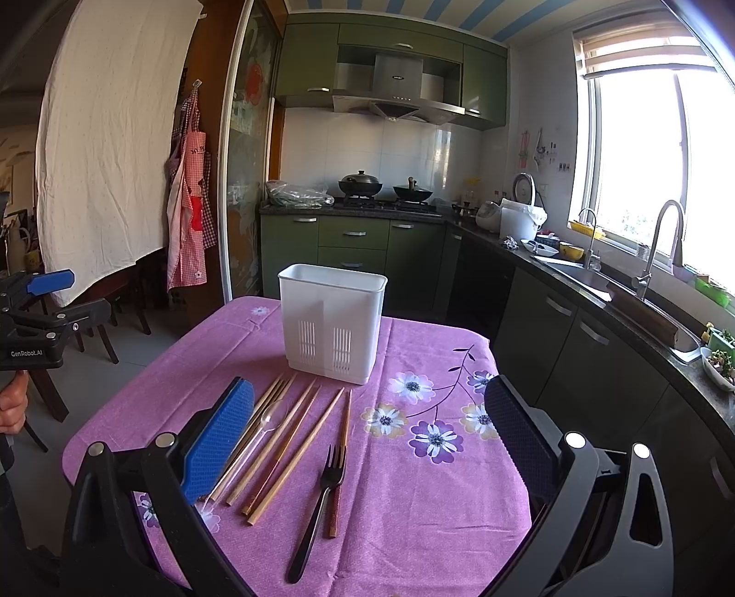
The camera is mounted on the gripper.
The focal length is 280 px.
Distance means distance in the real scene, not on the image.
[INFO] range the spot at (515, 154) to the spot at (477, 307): 1.32 metres.
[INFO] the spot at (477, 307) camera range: 1.42 metres.
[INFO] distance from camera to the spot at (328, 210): 1.79 metres.
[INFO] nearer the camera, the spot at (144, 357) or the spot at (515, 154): The spot at (144, 357).
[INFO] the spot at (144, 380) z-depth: 0.35 metres.
